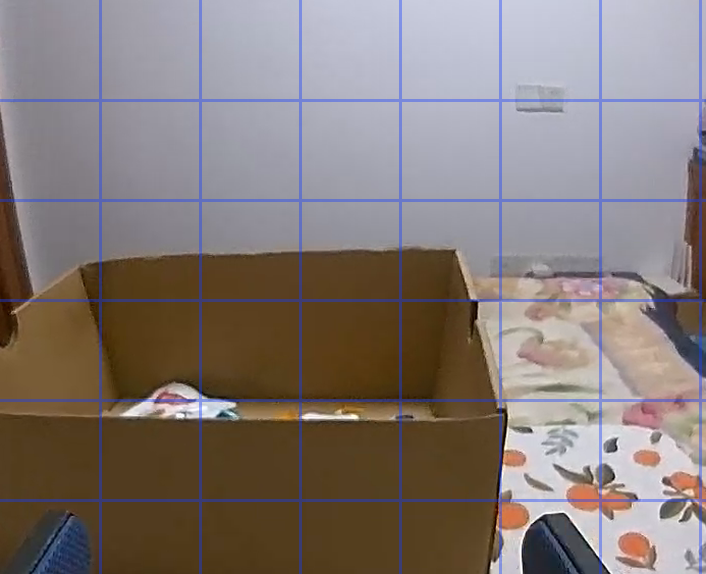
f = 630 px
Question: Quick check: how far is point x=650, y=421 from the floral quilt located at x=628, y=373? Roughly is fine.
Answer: 17 centimetres.

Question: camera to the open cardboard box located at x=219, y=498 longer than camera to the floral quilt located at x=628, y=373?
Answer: Nope.

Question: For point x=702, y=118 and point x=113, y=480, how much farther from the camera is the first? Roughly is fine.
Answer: 170 centimetres.

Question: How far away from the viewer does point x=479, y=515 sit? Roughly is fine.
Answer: 26 centimetres.

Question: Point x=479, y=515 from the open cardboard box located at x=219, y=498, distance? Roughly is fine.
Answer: 12 centimetres.

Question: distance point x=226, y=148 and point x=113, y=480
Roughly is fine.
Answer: 198 centimetres.

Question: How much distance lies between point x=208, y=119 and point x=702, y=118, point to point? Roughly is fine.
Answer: 176 centimetres.

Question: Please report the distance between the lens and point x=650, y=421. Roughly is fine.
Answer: 92 centimetres.

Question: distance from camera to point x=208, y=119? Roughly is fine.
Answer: 210 centimetres.

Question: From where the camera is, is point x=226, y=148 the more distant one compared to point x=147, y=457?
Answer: Yep.

